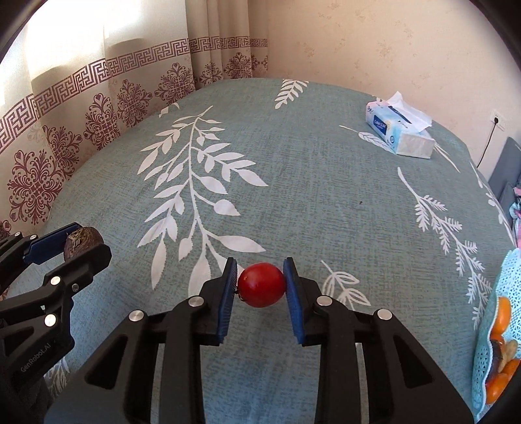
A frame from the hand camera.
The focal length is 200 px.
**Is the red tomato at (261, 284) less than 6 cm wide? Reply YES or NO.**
YES.

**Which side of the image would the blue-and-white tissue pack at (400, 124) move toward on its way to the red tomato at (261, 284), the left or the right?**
Left.

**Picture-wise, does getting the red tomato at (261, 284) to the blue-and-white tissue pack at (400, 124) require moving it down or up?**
Up.

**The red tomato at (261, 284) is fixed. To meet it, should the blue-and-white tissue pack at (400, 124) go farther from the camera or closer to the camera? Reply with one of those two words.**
Closer.

